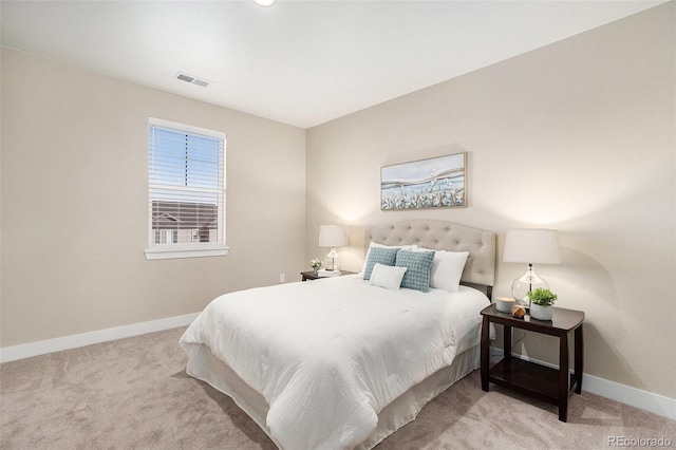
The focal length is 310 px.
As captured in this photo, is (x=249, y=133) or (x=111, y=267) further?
(x=249, y=133)

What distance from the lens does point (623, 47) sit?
7.43 ft

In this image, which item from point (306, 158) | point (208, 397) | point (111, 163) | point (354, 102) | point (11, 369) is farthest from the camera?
point (306, 158)

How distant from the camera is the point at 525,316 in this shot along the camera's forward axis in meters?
2.25

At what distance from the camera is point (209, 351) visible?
2416mm

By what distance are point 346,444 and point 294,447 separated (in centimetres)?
23

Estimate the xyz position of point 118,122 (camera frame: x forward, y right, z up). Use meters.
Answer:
(3.30, -2.30, 1.08)

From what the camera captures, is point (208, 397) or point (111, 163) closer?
point (208, 397)

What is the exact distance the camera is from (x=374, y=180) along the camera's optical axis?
3959 millimetres

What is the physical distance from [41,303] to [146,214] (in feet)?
3.90

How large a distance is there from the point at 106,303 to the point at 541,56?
15.4 ft

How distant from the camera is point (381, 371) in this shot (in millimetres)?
1689

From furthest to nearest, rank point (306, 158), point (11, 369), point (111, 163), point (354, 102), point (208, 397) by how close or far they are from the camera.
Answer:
point (306, 158) > point (354, 102) > point (111, 163) > point (11, 369) > point (208, 397)

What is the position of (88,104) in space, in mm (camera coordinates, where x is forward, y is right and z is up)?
(3117, -2478, 1200)

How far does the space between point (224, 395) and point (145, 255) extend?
200cm

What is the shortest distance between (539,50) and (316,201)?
3.16 meters

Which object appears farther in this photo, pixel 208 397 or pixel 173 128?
pixel 173 128

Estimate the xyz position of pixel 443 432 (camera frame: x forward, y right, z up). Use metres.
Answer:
(1.85, 0.62, -1.22)

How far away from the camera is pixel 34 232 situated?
2861 mm

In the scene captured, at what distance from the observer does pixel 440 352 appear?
2.10 m

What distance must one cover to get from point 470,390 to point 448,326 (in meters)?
0.56

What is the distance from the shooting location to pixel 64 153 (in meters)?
3.00

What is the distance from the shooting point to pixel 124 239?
3336 mm
